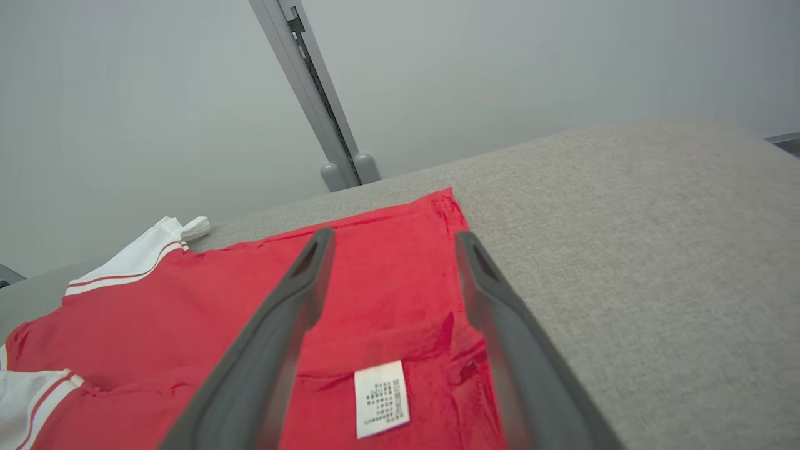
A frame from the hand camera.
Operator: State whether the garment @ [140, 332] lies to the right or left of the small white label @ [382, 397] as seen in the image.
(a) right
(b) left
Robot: (b)
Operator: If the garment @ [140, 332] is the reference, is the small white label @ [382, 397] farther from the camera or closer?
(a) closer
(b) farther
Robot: (a)
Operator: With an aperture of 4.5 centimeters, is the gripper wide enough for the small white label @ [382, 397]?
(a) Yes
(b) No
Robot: (a)
